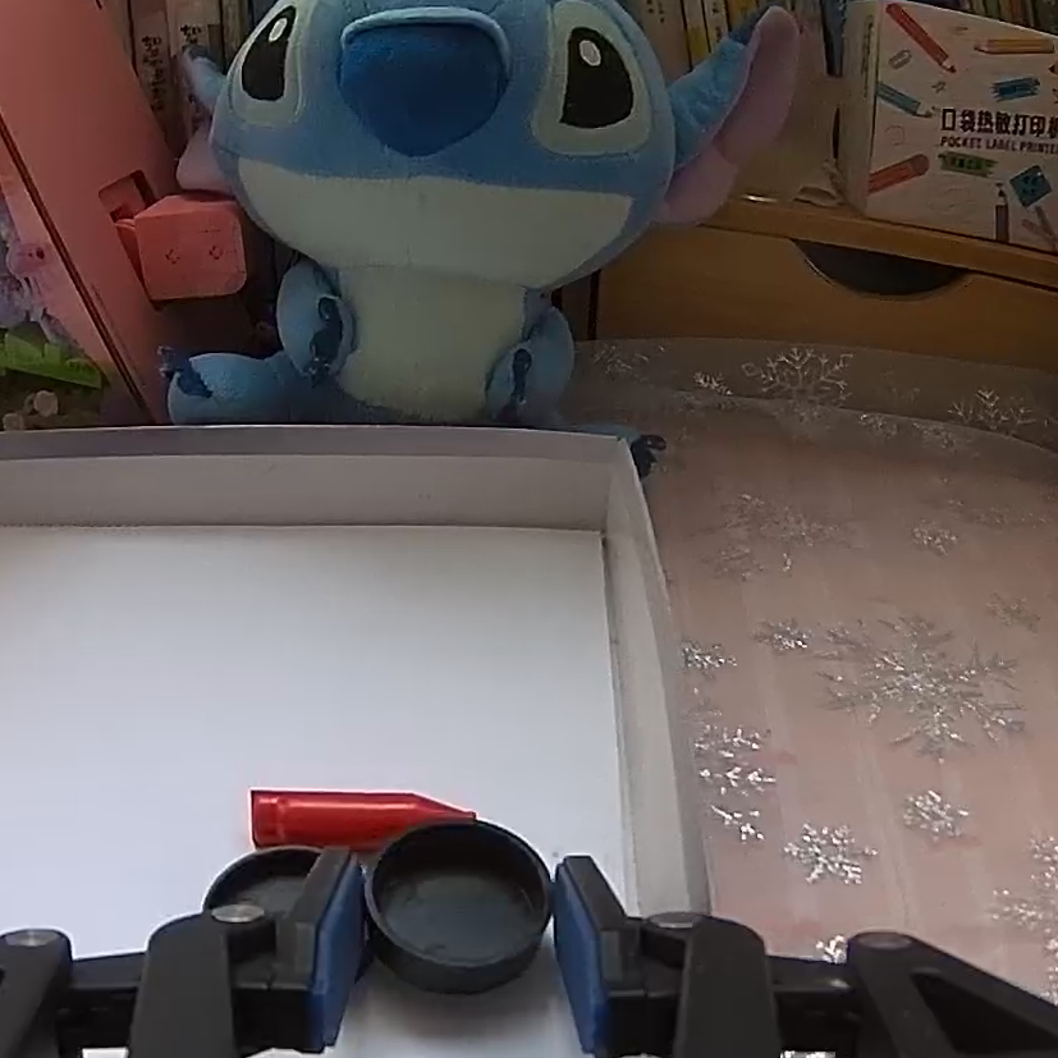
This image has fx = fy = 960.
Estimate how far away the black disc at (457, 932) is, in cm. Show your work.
Real size: about 3.0 cm
Edges: (457, 821), (457, 993)
Size in the image = 993 - 821 = 172 px
Depth = focal length * real size / size in the image = 960 * 3.0 / 172 = 16.7 cm
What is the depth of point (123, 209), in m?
0.31
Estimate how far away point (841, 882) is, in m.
0.19
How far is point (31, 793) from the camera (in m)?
0.20
